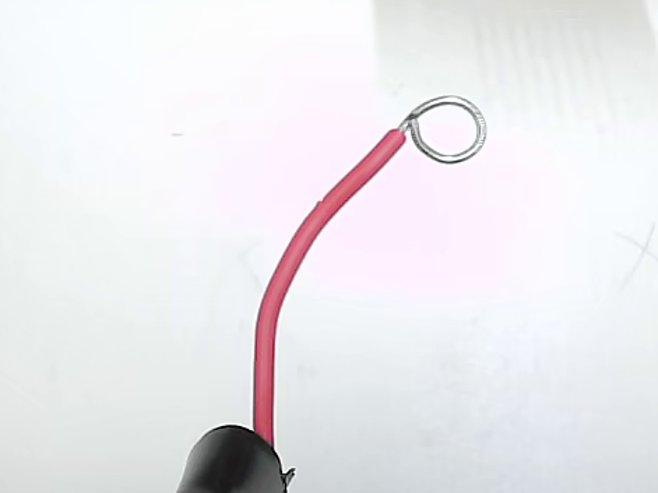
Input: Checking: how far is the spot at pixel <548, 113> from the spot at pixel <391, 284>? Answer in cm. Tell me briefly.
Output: Straight line: 7.2 centimetres.
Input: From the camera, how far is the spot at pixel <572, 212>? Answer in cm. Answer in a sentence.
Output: The spot at pixel <572, 212> sits about 25.9 centimetres away.
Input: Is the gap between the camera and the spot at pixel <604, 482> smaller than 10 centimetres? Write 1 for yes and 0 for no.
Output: 0
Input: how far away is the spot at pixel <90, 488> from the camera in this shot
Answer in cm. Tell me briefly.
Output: Somewhere near 22.5 centimetres.
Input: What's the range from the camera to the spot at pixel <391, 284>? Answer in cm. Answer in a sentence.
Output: The spot at pixel <391, 284> sits about 25.0 centimetres away.
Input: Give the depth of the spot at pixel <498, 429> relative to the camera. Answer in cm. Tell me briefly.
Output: Looks like 23.3 centimetres.
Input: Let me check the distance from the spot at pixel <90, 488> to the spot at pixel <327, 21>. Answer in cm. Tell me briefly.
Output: Looks like 15.4 centimetres.
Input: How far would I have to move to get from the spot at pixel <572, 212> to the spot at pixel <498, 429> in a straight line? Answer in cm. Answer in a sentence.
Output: They're about 6.5 centimetres apart.
